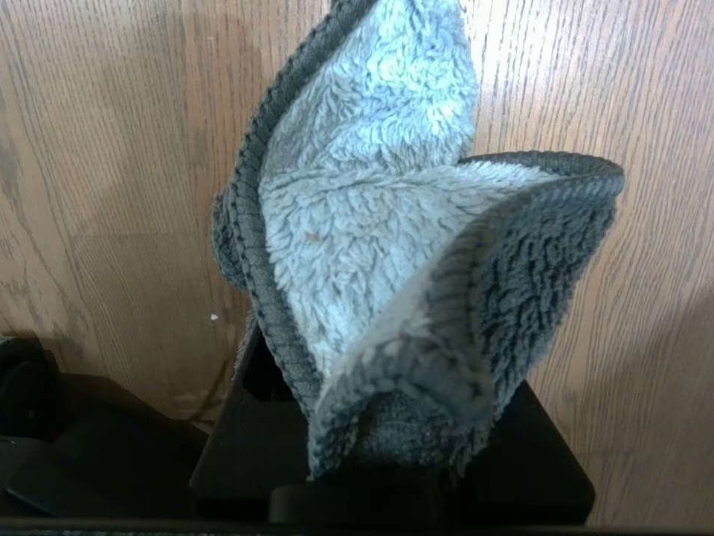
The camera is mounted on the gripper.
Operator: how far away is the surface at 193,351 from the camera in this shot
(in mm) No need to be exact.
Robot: It's roughly 507 millimetres from the lens.
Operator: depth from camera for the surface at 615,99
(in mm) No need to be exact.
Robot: Roughly 433 millimetres from the viewpoint.
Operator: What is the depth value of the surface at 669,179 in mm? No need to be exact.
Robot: Maybe 466 millimetres.
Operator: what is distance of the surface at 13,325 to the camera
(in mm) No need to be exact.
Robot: Estimated at 483 millimetres.
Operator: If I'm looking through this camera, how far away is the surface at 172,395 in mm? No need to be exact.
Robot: 528 millimetres.
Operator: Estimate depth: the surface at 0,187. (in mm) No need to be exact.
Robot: It's 426 millimetres away.
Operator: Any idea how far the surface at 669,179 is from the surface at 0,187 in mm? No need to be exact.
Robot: Around 626 millimetres, point to point.
